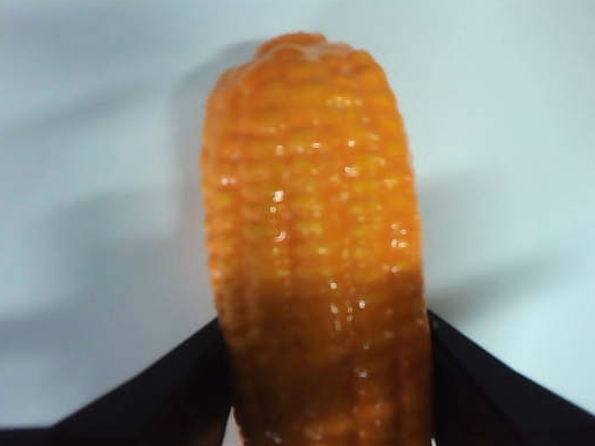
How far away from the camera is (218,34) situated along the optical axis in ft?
0.519

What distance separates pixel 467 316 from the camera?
6.32 inches

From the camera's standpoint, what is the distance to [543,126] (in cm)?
16.5

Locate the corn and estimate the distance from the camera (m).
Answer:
(317, 255), 0.100 m

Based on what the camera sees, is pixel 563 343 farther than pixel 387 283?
Yes

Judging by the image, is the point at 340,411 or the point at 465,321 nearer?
the point at 340,411

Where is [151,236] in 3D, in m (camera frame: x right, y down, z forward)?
(-0.042, 0.004, 0.154)

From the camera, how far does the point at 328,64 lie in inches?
4.18

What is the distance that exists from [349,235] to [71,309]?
0.297 feet

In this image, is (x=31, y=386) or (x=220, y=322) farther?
(x=31, y=386)

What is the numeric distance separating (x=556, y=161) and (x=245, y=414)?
0.407 ft

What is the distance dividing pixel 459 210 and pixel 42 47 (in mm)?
131

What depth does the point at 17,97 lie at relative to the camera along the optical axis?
15.2 centimetres

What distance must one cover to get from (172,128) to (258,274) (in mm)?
71

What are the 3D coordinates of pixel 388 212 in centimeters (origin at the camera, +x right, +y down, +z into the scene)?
(1.8, -0.2, 10.4)

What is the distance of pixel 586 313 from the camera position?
0.163 m

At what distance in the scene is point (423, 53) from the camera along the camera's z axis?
0.531ft

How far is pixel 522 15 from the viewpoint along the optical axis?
0.540 ft
